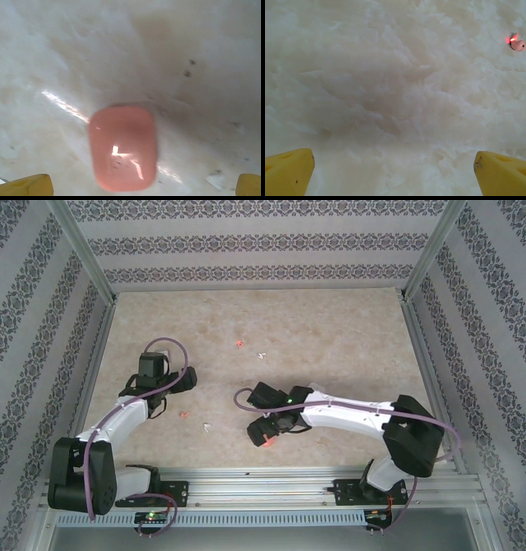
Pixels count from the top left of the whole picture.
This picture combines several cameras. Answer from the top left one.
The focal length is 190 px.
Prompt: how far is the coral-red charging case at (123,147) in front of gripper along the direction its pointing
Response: 1.6 in

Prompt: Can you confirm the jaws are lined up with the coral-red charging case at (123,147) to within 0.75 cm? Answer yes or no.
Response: No

